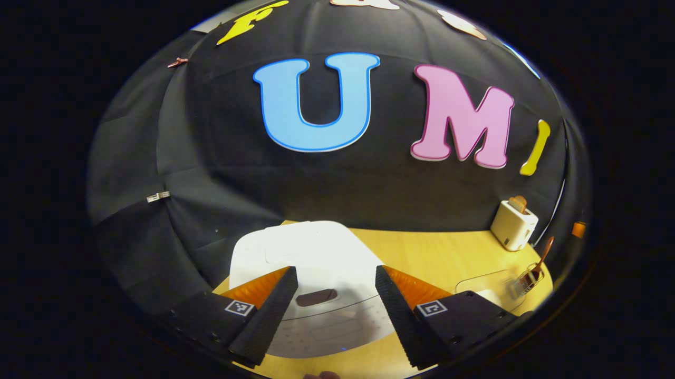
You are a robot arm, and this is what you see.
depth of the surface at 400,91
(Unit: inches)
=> 12.1 in.
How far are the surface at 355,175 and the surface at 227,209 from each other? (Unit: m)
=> 0.544 m.
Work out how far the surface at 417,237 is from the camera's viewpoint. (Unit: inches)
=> 21.7 in.
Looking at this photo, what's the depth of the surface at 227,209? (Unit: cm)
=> 59.5 cm.
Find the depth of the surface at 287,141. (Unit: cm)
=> 40.9 cm.
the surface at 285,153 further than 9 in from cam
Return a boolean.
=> True
